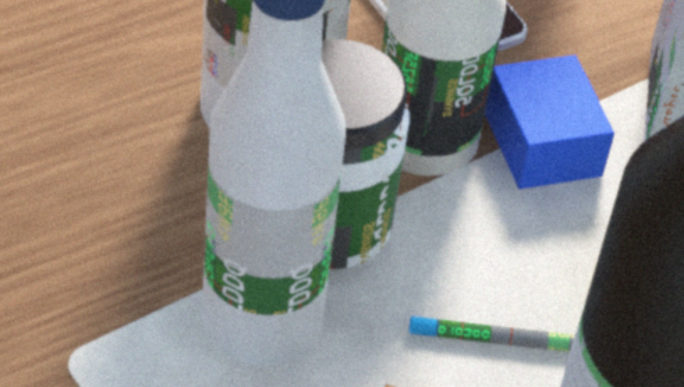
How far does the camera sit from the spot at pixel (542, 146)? 96.4 cm
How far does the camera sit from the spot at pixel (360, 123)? 86.4 cm
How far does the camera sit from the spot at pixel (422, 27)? 91.6 cm
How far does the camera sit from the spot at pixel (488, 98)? 101.2 cm
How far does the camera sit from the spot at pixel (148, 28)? 104.8 cm
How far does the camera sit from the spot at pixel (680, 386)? 68.5 cm
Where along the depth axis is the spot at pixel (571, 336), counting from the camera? 91.2 cm
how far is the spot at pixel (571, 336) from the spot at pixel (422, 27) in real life 16.9 cm
